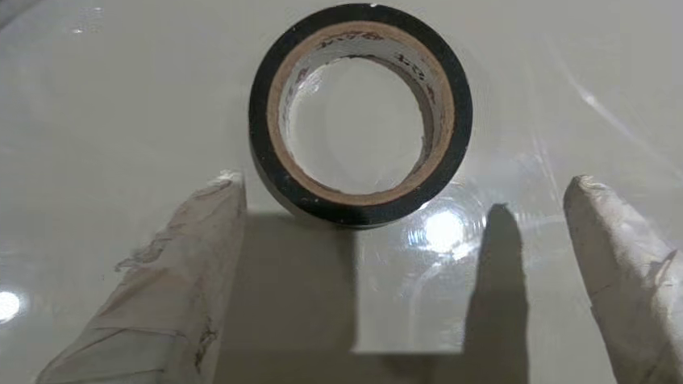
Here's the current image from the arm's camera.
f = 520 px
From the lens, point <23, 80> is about 0.17 m away.
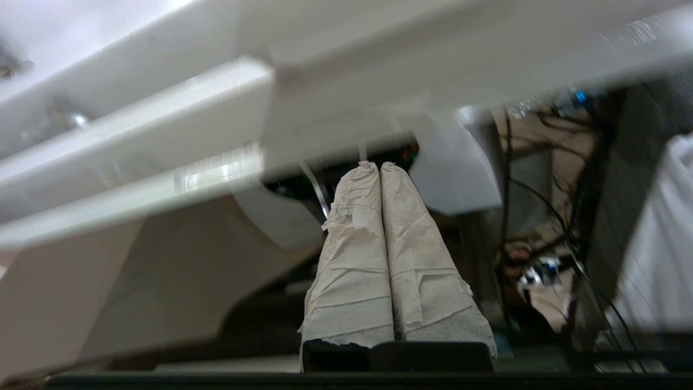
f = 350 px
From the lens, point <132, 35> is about 0.32 m away.
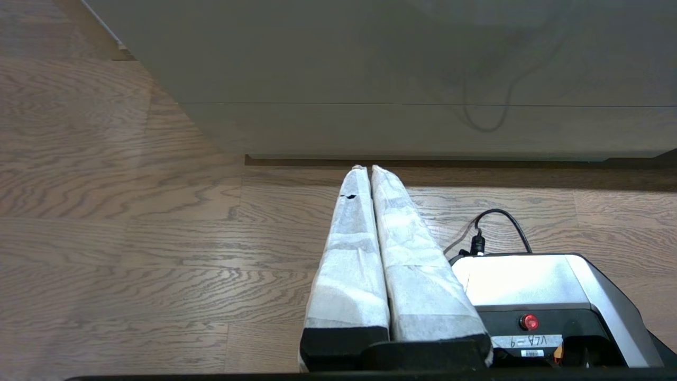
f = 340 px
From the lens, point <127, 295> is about 0.88 m away.
